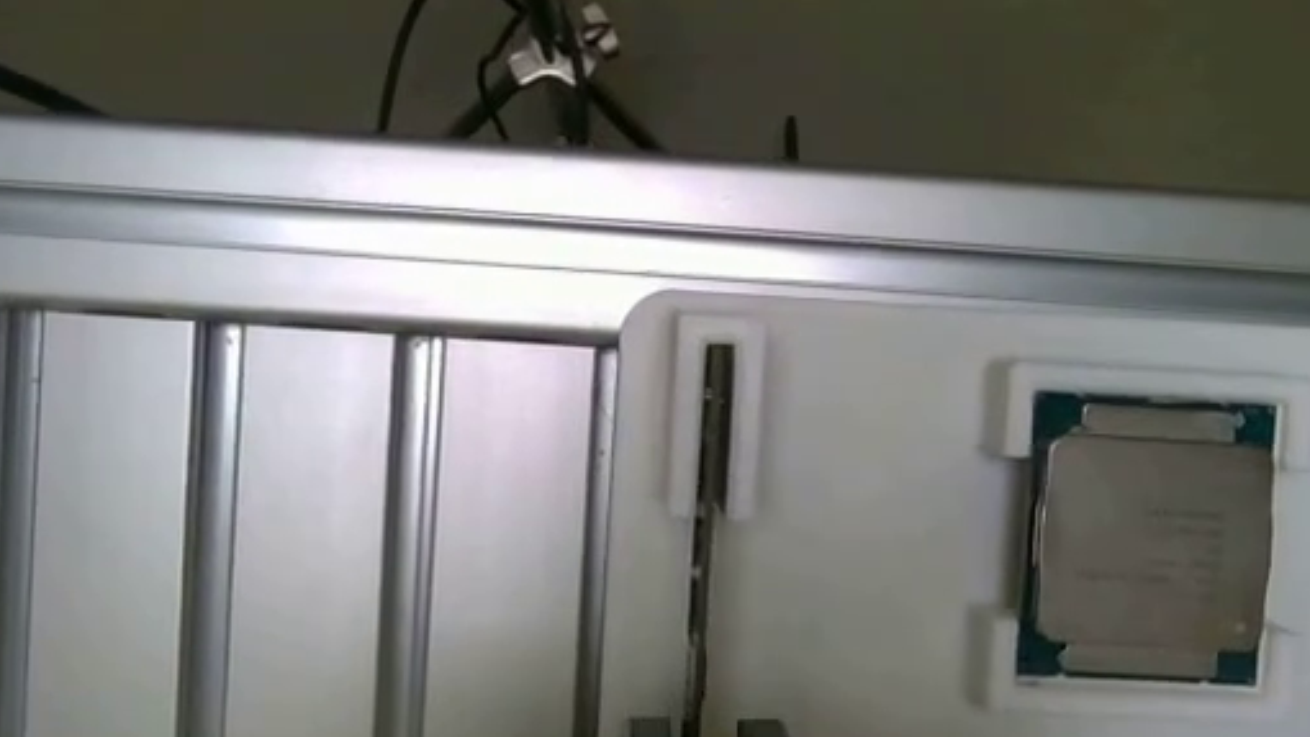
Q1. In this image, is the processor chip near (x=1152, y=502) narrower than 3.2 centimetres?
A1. No.

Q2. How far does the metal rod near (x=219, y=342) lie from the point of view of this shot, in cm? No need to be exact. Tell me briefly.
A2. The distance between the lens and the metal rod near (x=219, y=342) is 20 centimetres.

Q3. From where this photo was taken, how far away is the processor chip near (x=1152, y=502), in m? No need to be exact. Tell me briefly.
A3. The processor chip near (x=1152, y=502) is at a depth of 0.18 metres.

